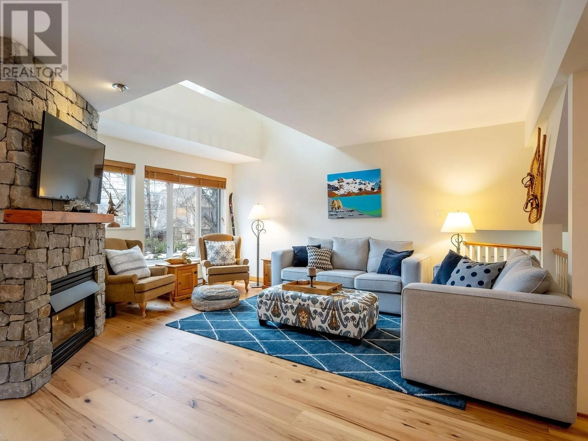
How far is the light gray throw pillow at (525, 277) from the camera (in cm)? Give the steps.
Opposite edges: (499, 276), (551, 281)
True span ≈ 32.4 cm
Apparent span = √((551 - 499)² + (281 - 276)²) = 52 px
Focal length ≈ 310 px
Depth = focal length × true span / apparent span = 310 × 32.4 / 52 = 193.2 cm
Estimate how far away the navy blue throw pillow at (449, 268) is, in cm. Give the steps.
Opposite edges: (456, 253), (436, 284)
True span ≈ 34.4 cm
Apparent span = √((456 - 436)² + (284 - 253)²) = 37 px
Depth = focal length × true span / apparent span = 310 × 34.4 / 37 = 288.2 cm
